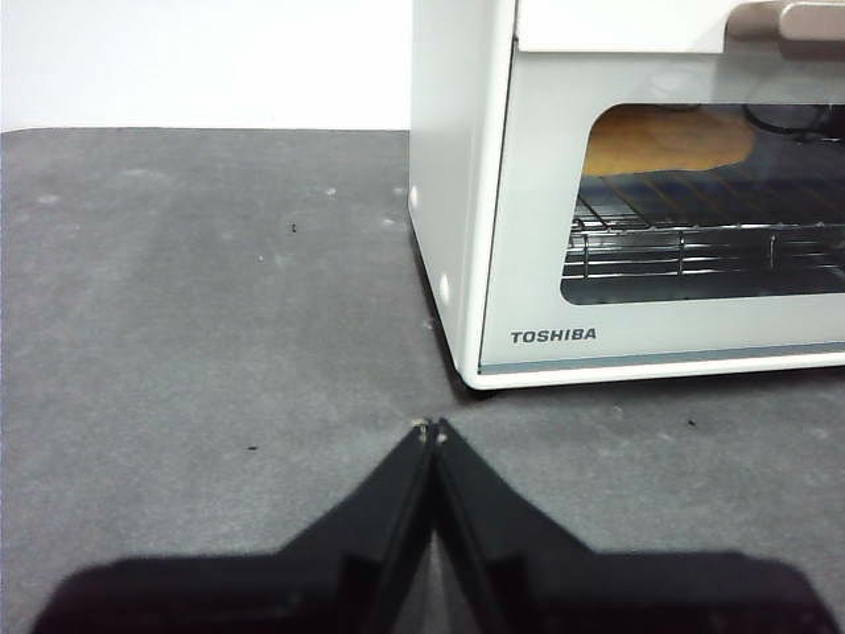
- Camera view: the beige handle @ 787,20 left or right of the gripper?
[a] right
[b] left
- [a] right
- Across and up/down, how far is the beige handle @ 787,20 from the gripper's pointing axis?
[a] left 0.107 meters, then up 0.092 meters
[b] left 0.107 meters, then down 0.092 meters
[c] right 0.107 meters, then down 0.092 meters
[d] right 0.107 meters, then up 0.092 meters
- [d] right 0.107 meters, then up 0.092 meters
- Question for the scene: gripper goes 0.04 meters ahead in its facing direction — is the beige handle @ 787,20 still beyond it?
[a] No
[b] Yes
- [b] Yes
